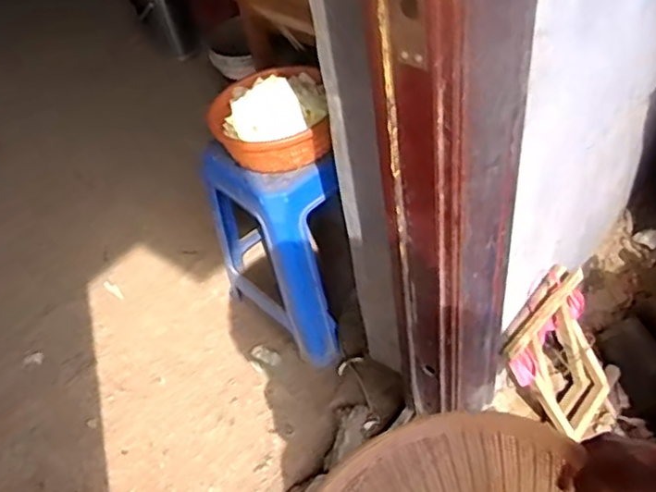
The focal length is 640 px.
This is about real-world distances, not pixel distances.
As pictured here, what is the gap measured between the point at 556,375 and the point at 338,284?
61.8 cm

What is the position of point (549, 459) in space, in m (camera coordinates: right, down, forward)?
(0.215, 0.208, 0.608)

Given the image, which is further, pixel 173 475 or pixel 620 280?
pixel 620 280

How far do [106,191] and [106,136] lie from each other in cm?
40.4

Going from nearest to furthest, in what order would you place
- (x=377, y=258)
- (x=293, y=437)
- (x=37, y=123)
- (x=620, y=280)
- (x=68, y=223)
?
1. (x=377, y=258)
2. (x=293, y=437)
3. (x=620, y=280)
4. (x=68, y=223)
5. (x=37, y=123)

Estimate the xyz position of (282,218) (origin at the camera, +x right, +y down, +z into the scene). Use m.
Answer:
(-0.089, -0.054, 1.268)

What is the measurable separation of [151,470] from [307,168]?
2.447 ft

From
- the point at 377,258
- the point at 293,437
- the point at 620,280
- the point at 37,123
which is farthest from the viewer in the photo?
the point at 37,123

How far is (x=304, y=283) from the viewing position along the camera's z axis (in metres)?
1.358

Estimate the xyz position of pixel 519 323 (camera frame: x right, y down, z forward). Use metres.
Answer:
(0.389, 0.157, 1.272)

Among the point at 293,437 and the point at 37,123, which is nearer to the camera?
the point at 293,437

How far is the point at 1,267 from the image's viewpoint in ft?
6.305

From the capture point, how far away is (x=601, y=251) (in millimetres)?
1694

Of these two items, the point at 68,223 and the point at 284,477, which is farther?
the point at 68,223

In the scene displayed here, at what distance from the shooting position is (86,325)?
67.59 inches

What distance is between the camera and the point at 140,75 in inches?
104.70

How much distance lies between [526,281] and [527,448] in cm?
74.2

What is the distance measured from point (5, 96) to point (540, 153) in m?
2.145

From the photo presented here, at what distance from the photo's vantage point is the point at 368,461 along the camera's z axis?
0.666 metres

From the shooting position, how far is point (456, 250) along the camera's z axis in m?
0.889

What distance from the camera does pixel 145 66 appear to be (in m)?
2.688

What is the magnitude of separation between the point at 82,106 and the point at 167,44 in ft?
1.451

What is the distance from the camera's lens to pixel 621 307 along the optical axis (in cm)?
163.0
